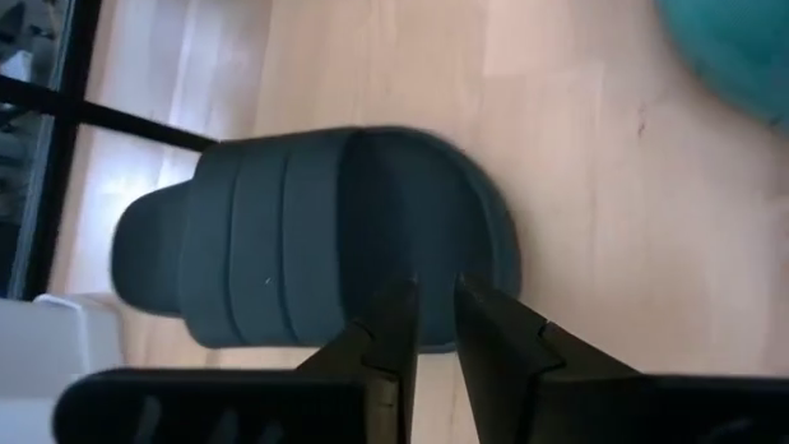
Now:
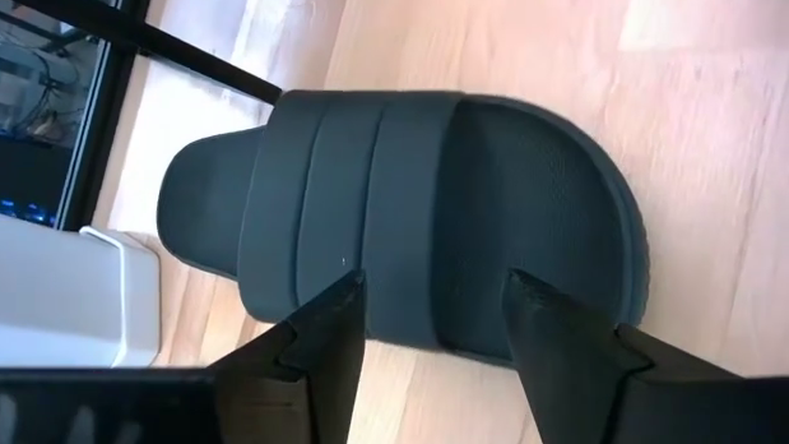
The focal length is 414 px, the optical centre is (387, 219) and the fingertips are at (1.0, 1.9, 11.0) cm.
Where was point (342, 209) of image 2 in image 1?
[263, 237]
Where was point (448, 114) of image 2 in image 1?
[341, 146]
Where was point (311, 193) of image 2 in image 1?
[236, 229]
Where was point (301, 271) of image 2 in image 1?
[234, 297]
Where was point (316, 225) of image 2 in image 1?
[243, 254]
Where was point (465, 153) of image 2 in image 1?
[362, 177]
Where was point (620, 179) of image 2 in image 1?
[489, 182]
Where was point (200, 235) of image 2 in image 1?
[153, 284]
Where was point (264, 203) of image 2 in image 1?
[197, 242]
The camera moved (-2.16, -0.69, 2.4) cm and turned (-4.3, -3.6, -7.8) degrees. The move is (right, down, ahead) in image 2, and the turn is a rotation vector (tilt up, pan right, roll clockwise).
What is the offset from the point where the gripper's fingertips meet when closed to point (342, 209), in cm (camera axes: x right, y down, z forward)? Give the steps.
Same point in image 1: (263, 237)
Lens distortion: small
With the camera's turn undone = (263, 237) rotated by (4.3, 3.6, 7.8) degrees = (292, 191)
Parallax in x = 292 - 342 = -50 px
Pixels from centre = 292 - 387 = -95 px
Depth = (focal length * move right - pixels from centre * move ahead) / parallax = (414 * (-2.16) - (-95) * 2.4) / (-50) = (-894.24 - (-228)) / (-50) = -666.24 / (-50) = 13.3 cm
Right of the camera = (x - centre x) * depth / focal length = (342 - 387) * 13.3 / 414 = -1.4 cm
Down from the camera = (y - centre y) * depth / focal length = (209 - 219) * 13.3 / 414 = -0.3 cm
From the fingertips = (right, down, depth) - fingertips = (-1.4, -0.3, 13.3) - (1.0, 1.9, 11.0) = (-2.4, -2.2, 2.3) cm
If I closed now, would that point be between the fingertips? no
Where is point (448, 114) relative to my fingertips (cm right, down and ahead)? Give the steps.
Same point in image 1: (341, 146)
Lens distortion: small
With the camera's turn undone = (341, 146) rotated by (4.3, 3.6, 7.8) degrees = (379, 110)
Parallax in x = 379 - 448 = -69 px
Pixels from centre = 379 - 387 = -8 px
Depth = (focal length * move right - pixels from centre * move ahead) / parallax = (414 * (-2.16) - (-8) * 2.4) / (-69) = (-894.24 - (-19.2)) / (-69) = -875.04 / (-69) = 12.7 cm
Right of the camera = (x - centre x) * depth / focal length = (448 - 387) * 12.7 / 414 = 1.9 cm
Down from the camera = (y - centre y) * depth / focal length = (114 - 219) * 12.7 / 414 = -3.2 cm
From the fingertips = (right, down, depth) - fingertips = (1.9, -3.2, 12.7) - (1.0, 1.9, 11.0) = (0.9, -5.1, 1.7) cm
If I closed now, would that point be between the fingertips? no
